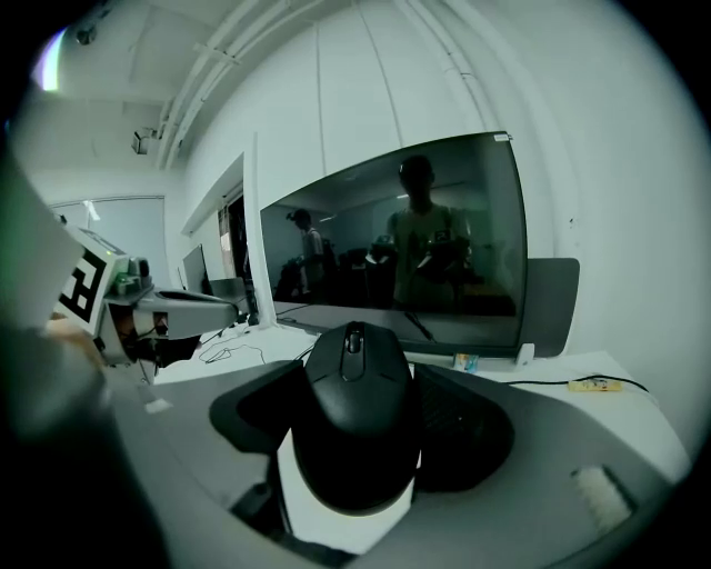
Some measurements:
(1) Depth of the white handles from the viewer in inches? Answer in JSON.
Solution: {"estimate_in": null}
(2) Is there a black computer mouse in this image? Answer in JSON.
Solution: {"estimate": true}
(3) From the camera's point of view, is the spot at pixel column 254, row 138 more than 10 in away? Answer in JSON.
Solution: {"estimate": true}
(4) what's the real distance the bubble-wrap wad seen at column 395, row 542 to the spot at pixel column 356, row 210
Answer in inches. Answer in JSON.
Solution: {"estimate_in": null}
